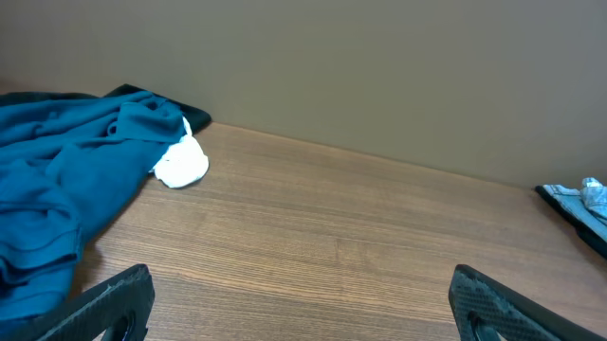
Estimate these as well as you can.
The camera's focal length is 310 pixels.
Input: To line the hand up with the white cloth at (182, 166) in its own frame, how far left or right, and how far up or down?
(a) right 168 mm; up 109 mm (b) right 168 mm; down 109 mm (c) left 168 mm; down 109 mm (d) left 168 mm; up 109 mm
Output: c
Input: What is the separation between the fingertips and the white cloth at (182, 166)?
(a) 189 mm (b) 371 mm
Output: b
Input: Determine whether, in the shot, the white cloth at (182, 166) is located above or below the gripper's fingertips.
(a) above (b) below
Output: a
